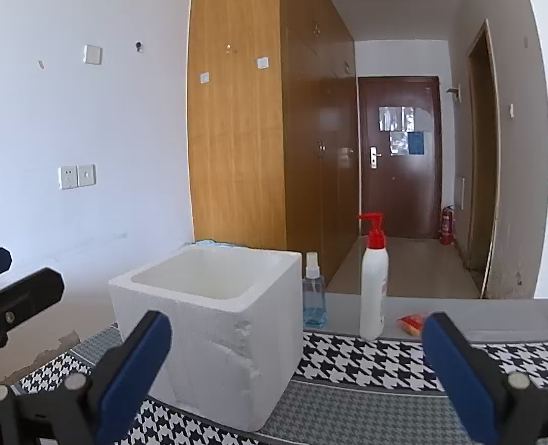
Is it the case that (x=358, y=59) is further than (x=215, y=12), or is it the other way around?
(x=358, y=59)

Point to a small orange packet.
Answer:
[414, 323]

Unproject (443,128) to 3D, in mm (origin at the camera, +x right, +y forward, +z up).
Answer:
(2021, 3296, 1143)

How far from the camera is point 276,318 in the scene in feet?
1.058

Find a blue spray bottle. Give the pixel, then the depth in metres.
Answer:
(313, 295), 0.514 metres

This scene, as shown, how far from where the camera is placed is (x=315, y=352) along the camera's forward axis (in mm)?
442

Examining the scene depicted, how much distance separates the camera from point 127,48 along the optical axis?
4.036 ft

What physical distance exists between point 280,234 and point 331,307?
1.055m

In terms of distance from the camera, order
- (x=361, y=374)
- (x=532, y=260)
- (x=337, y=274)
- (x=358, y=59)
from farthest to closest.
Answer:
(x=358, y=59), (x=337, y=274), (x=532, y=260), (x=361, y=374)

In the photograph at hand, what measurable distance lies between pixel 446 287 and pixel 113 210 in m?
2.397

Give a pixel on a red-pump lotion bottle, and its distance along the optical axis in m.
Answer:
(373, 287), 0.440 m

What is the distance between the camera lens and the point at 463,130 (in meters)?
2.742

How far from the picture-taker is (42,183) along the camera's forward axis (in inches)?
37.14

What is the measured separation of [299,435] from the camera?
282 mm

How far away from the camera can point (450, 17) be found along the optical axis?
2387mm

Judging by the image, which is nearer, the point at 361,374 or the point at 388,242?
the point at 361,374

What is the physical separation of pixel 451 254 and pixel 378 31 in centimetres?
272.2

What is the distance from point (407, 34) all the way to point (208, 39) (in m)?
2.758

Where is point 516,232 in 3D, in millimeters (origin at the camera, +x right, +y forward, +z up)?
(1329, 1361, -54)

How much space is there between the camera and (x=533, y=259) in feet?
3.631
